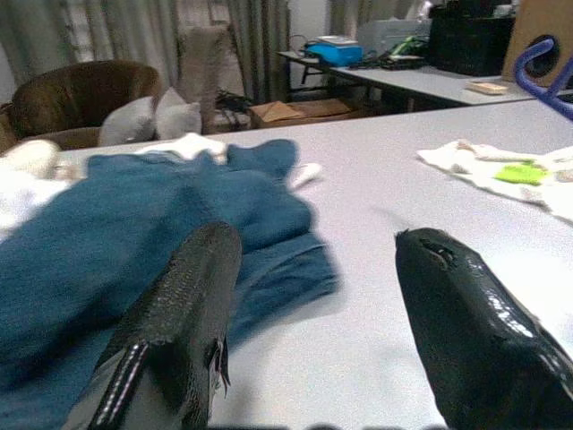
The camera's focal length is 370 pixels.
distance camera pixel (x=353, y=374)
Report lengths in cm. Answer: 22.2 cm
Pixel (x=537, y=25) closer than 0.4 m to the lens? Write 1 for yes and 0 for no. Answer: 0
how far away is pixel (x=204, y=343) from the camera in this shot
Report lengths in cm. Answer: 6.9 cm
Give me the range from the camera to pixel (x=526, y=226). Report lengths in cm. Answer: 36.3 cm
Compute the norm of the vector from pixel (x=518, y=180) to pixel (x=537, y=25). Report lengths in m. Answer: 0.845 m
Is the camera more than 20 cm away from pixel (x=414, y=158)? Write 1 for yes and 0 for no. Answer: 1
